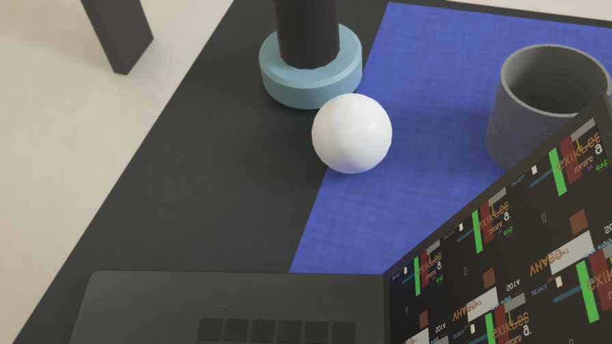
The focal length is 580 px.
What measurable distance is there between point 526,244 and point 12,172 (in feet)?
5.425

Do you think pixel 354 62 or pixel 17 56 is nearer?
pixel 354 62

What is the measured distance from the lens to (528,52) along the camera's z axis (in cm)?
46.9

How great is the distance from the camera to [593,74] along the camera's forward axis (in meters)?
0.456

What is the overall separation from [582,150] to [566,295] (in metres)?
0.069

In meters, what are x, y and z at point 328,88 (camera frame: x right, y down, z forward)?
(0.020, -0.076, 0.528)

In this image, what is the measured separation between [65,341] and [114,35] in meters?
1.477

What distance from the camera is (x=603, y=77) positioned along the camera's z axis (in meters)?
0.444

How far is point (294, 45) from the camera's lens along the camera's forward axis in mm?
514

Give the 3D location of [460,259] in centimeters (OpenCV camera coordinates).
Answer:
(9.1, 5.1, 33.8)

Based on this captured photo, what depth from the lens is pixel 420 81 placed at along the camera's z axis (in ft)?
1.841

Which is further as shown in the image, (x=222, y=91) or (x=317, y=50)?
(x=222, y=91)

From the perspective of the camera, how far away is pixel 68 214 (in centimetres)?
153.6

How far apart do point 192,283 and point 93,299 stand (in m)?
0.076

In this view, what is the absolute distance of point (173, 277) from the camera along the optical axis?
1.442 ft

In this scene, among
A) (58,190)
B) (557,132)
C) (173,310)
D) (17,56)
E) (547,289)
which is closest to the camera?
(547,289)

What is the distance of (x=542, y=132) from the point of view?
0.436m
